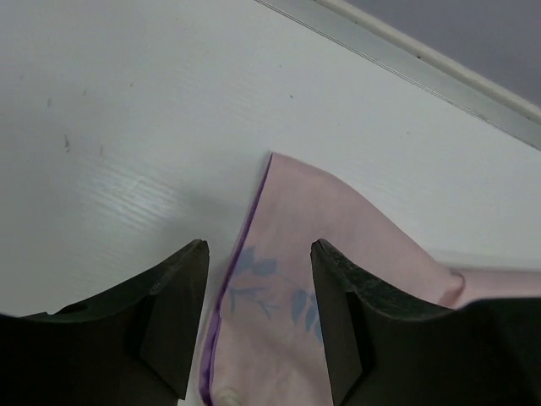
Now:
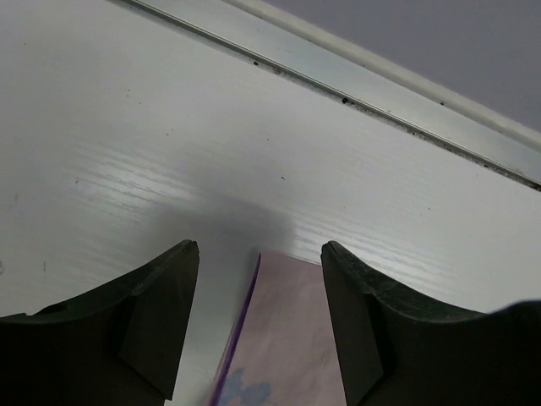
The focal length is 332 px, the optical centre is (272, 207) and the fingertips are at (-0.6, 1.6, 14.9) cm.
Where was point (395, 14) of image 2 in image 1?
out of view
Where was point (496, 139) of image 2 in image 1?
[461, 86]
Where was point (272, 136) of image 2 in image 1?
[284, 64]
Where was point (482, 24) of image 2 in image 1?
out of view
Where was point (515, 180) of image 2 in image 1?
[474, 116]
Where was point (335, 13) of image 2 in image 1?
out of view
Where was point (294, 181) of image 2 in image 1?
[300, 101]
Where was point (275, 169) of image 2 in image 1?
[286, 90]
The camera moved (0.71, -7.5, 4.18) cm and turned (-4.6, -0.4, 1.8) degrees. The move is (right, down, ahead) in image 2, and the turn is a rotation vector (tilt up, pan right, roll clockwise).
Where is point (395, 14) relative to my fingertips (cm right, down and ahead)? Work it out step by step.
Match in image 1: out of view, so can't triangulate
Depth ≈ 15.7 cm
Right of the camera ≈ 5.9 cm
Down from the camera ≈ -9.3 cm
Offset = (right, down, depth) − fingertips = (5.9, -9.3, 15.7) − (-0.6, 1.6, 14.9) = (6.5, -10.9, 0.8) cm
Would closing now pinch that exact spot? no
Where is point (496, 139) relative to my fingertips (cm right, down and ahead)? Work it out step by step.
Match in image 1: (461, 86)
Lens distortion: small
Without the rotation = (461, 86) rotated by (4.6, 0.4, -1.8) degrees = (466, 48)
Parallax in y = 48 − 139 = -91 px
Pixels from centre = 48 − 207 = -159 px
Depth = (focal length × move down − pixels from centre × move ahead) ÷ parallax = (332 × (-7.5) − (-159) × 4.18) ÷ (-91) = (-2490 − (-664.62)) ÷ (-91) = -1825.38 ÷ (-91) = 20.1 cm
Right of the camera ≈ 13.8 cm
Down from the camera ≈ -4.2 cm
Offset = (right, down, depth) − fingertips = (13.8, -4.2, 20.1) − (-0.6, 1.6, 14.9) = (14.4, -5.8, 5.2) cm
Would closing now pinch that exact spot? no
